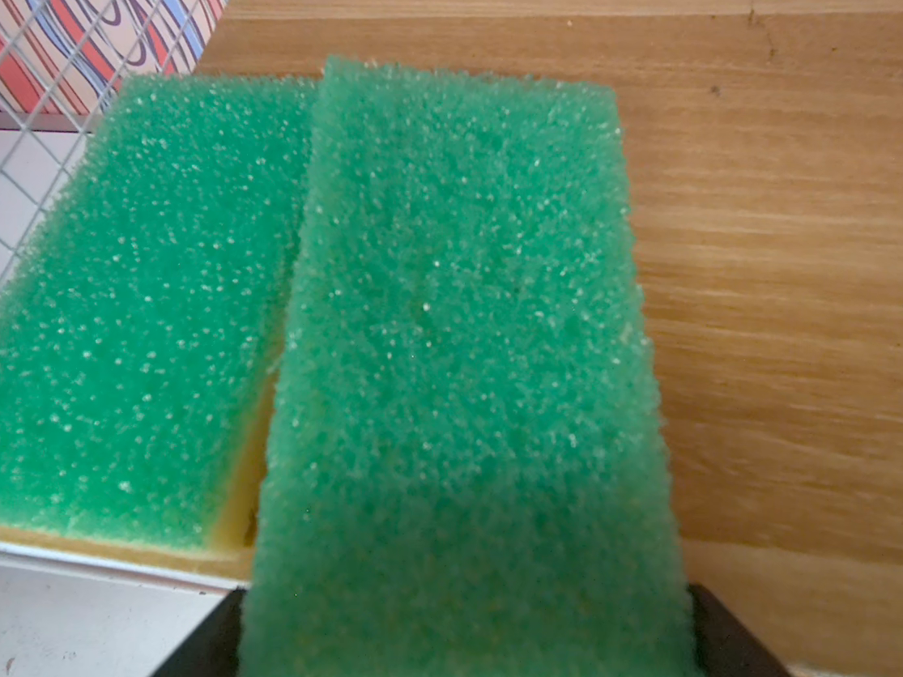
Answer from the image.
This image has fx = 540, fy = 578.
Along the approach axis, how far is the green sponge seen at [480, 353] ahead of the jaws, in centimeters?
about 2.2 centimeters
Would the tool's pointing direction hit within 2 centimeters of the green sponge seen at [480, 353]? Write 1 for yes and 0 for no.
0
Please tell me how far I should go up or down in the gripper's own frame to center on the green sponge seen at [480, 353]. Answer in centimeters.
up by 3.6 centimeters
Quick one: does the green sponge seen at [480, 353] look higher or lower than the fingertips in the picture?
higher
